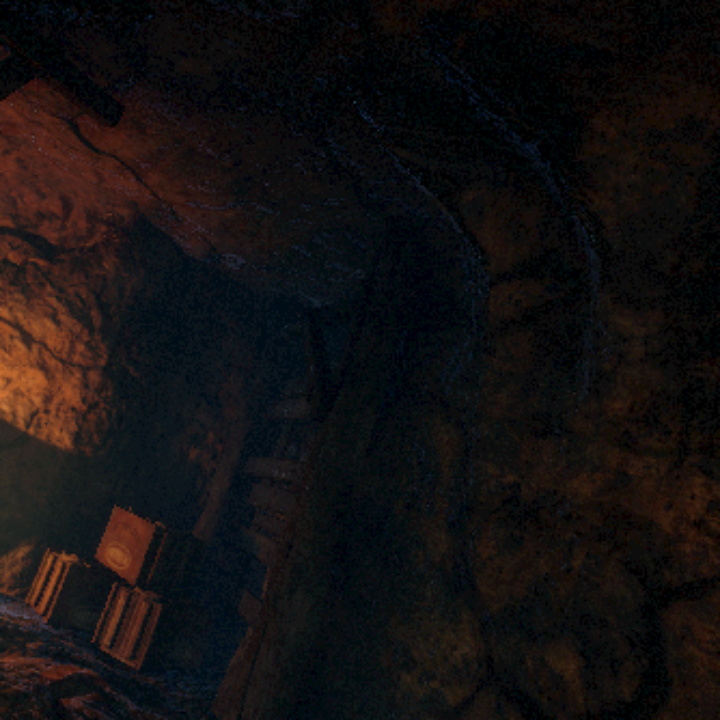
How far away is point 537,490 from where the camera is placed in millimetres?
4389

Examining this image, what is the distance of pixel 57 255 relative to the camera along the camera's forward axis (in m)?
8.30

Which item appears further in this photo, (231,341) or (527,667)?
(231,341)

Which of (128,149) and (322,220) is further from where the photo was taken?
(322,220)

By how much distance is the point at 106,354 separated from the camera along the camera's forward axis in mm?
8496

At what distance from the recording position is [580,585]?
3.94 meters

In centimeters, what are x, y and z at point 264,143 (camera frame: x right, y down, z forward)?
(-80, -180, 548)

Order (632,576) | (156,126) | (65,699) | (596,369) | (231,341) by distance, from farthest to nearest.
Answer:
(231,341) > (156,126) > (65,699) > (596,369) > (632,576)

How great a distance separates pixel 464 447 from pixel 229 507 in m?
4.36

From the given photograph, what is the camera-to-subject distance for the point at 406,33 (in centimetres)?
381

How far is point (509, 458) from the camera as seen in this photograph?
15.1 ft

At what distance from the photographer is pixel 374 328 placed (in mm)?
6085

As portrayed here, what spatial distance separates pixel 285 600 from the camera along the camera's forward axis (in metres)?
5.56

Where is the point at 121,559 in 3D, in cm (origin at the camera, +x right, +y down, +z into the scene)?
(-254, 207, 737)

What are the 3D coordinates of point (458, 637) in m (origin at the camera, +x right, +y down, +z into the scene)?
(0.64, 1.87, 5.22)

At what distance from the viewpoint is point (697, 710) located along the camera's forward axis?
3.47 meters

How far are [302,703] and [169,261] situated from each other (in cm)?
532

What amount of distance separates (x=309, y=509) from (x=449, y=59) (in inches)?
142

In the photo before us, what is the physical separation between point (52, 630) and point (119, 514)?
1301 millimetres

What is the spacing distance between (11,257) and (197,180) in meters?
3.30

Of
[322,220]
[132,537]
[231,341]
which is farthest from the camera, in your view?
[231,341]

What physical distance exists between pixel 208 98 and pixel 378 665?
461 centimetres

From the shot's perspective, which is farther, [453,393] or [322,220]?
[322,220]
